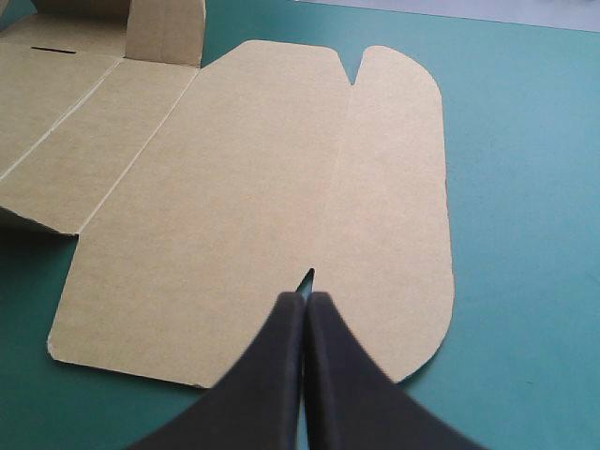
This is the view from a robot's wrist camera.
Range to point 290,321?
The estimated depth of point 290,321 from the camera is 0.100 m.
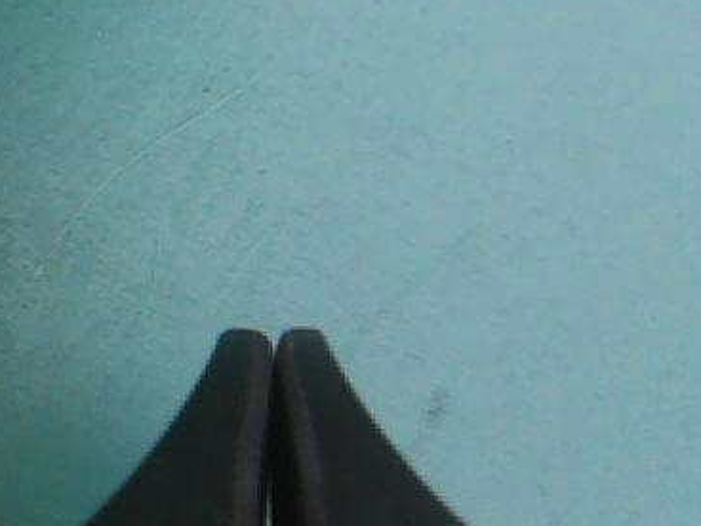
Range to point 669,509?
The estimated depth of point 669,509 from the camera is 0.311 m.
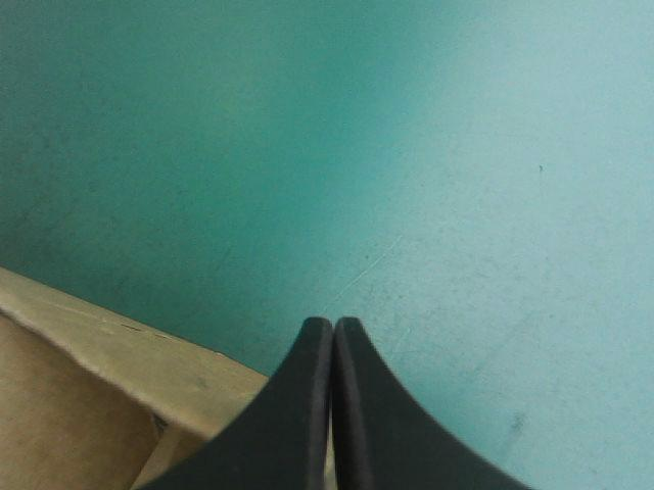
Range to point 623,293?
The estimated depth of point 623,293 from the camera is 0.276 m.
